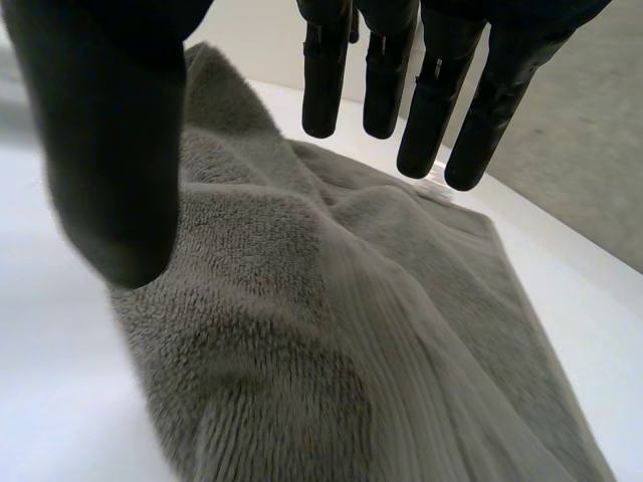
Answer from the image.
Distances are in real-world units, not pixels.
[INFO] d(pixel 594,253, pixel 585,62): 28.5 centimetres
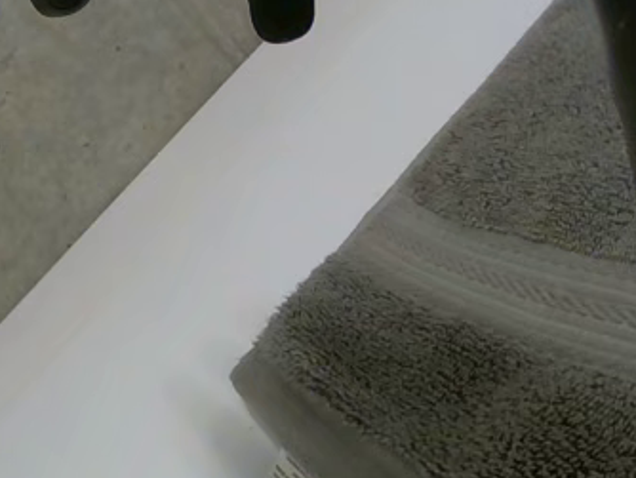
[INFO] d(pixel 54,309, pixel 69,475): 19.5 centimetres
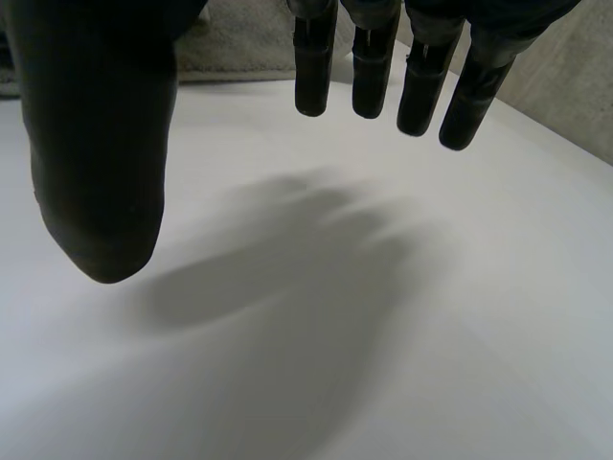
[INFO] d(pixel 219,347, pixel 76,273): 9.2 centimetres
